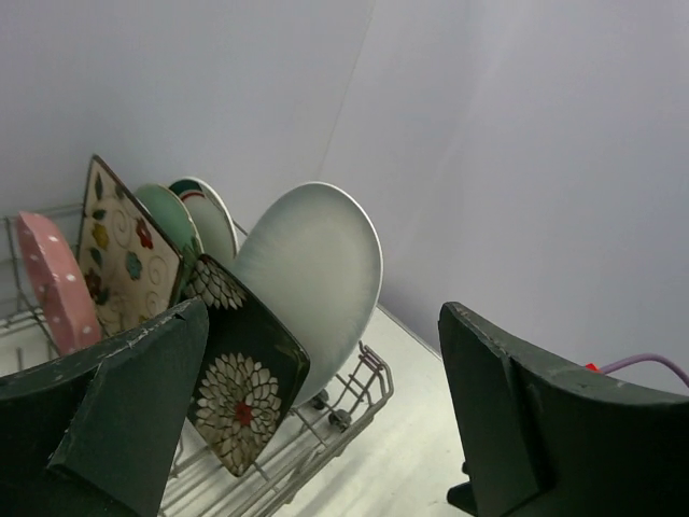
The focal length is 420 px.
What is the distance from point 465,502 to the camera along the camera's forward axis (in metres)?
0.415

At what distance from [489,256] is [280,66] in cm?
46.7

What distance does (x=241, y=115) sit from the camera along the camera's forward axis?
0.677 meters

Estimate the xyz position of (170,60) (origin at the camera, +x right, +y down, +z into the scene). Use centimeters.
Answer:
(-21.5, -26.1, 54.3)

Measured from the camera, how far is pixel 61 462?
7.2 centimetres

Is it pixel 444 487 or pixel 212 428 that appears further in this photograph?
pixel 444 487

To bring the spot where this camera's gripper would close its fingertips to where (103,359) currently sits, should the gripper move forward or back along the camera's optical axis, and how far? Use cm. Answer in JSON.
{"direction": "back", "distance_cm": 6.0}

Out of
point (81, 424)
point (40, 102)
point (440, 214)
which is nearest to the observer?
point (81, 424)

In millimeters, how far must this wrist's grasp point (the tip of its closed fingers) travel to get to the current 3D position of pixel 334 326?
339

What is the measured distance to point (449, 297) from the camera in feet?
2.616

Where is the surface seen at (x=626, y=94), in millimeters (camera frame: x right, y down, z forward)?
(375, -218, 541)

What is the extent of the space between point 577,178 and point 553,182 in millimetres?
32

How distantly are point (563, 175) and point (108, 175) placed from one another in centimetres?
61.5

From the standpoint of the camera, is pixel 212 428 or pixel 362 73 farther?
pixel 362 73

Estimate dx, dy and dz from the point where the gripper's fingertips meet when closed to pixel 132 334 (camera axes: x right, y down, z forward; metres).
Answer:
(-0.046, 0.002, -0.042)

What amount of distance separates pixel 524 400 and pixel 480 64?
68.2 cm

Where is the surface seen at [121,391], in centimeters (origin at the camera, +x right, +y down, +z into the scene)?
(-4.7, 2.8, 9.2)

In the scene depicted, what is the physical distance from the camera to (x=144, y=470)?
10.3 centimetres

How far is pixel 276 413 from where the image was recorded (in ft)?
1.466

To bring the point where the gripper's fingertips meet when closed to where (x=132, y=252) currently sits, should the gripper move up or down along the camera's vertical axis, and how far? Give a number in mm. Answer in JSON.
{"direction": "up", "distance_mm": 29}

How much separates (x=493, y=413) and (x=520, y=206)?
0.639 metres

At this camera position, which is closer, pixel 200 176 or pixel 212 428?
pixel 212 428

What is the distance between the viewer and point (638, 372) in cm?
63.1

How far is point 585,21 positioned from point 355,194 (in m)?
0.466

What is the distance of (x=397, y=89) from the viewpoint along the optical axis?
74.6cm

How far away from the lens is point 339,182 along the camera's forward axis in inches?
34.97

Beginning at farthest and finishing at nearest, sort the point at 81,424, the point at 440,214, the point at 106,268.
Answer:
the point at 440,214 > the point at 106,268 > the point at 81,424
